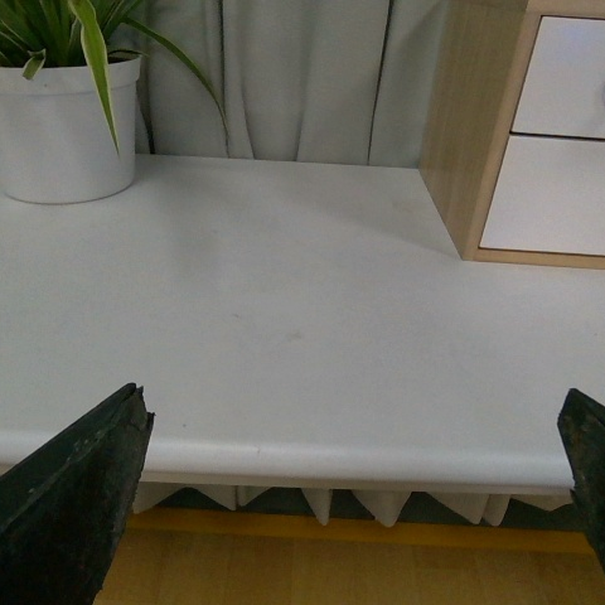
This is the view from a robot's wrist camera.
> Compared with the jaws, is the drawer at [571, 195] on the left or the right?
Going by the photo, right.
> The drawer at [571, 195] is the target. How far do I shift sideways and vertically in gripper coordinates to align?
The gripper should go 21.6 cm right and 5.6 cm down.
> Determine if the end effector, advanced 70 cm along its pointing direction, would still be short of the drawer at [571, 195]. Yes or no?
No.
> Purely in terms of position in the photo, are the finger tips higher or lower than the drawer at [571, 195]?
The finger tips are lower in the photo.
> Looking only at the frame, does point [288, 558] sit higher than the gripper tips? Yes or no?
No.
